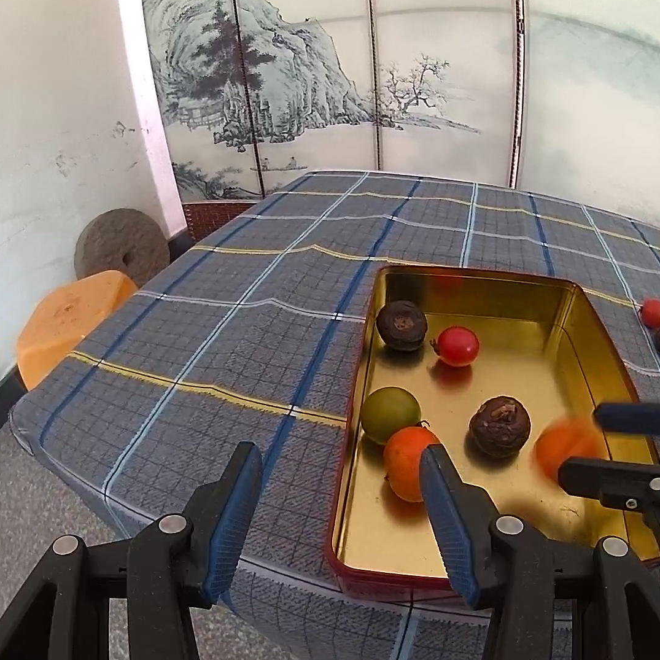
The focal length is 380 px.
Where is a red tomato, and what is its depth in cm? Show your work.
Position in the image: (458, 346)
Edges: (441, 331), (472, 362)
Size in the image = √((472 − 441)² + (362 − 331)²) = 44 px
Actual size ≈ 3.2 cm
Depth = focal length × actual size ÷ size in the image = 380 × 3.2 ÷ 44 = 27.6 cm
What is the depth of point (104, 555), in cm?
6.4
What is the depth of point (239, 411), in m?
0.26
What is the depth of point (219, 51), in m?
1.04
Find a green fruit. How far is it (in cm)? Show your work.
Position in the image: (390, 415)
Edges: (361, 428), (414, 397)
Size in the image = √((414 − 361)² + (428 − 397)²) = 61 px
Actual size ≈ 3.6 cm
Depth = focal length × actual size ÷ size in the image = 380 × 3.6 ÷ 61 = 22.4 cm
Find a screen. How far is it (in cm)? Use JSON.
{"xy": [313, 61], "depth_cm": 99.6}
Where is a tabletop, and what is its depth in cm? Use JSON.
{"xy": [239, 331], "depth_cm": 32.4}
